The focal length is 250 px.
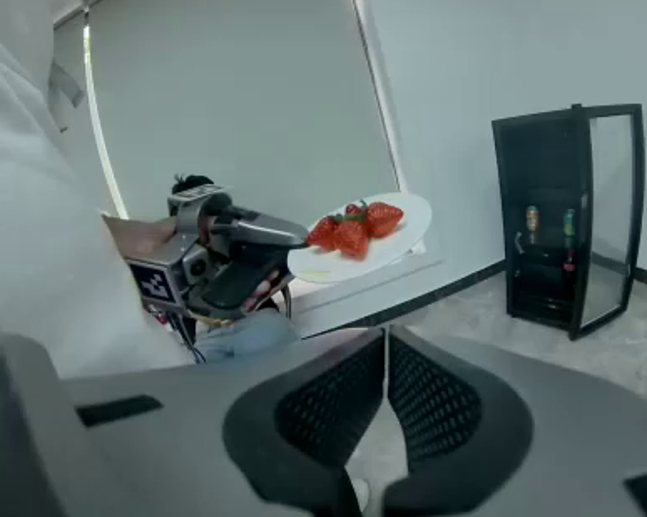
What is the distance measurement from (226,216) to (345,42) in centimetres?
145.7

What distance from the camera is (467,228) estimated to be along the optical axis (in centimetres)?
139.5

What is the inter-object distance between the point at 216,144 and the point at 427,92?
121.7 cm

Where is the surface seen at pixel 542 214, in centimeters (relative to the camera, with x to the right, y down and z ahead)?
(109.0, -18.2, 94.9)

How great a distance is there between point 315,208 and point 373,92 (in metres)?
0.770

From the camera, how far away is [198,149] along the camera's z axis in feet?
4.438

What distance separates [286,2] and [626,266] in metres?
2.333

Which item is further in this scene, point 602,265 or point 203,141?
point 203,141

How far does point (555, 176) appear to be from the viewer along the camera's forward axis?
783 millimetres

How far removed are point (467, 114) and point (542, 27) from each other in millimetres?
801

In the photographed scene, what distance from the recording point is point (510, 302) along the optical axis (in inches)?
44.79

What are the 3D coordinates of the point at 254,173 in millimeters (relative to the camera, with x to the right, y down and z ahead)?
(-405, -469, 1415)

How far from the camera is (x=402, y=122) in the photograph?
45.61 inches

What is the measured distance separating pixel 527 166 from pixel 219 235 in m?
1.241

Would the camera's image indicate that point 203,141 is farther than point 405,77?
Yes

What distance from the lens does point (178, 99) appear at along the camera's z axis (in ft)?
4.070

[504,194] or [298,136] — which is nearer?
[504,194]

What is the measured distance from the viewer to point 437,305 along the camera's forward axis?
155.2 cm

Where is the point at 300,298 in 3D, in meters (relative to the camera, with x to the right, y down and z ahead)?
(-0.138, 0.234, 1.531)

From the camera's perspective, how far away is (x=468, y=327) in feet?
4.186

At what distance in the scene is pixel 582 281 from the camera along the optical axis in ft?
2.329
